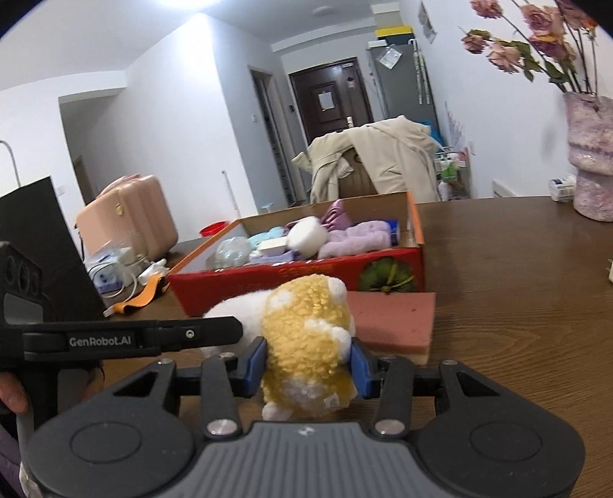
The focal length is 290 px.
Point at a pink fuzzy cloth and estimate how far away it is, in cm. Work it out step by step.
Pixel: (364, 237)
Edges: (323, 246), (389, 232)
Size in pixels = sqrt((389 - 323)^2 + (246 - 232)^2) = 67 px
Physical size: about 9.4 cm
Depth = focal length * physical size / size in pixels = 290 * 9.4 / 67 = 40.7 cm
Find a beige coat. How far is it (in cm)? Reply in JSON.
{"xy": [394, 149], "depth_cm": 96.4}
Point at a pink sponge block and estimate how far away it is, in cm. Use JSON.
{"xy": [394, 322], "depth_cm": 22.6}
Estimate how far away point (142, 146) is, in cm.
278.6
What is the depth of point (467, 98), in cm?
122.0
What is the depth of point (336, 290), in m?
0.15
